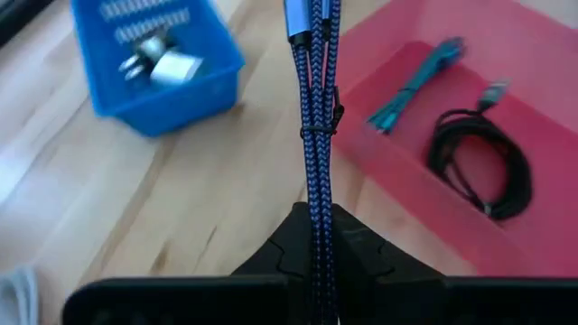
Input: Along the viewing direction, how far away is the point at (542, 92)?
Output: Roughly 10.3 inches.
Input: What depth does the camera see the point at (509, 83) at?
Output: Maybe 10.8 inches.
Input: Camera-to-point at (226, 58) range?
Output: The point at (226, 58) sits about 10.0 inches away.
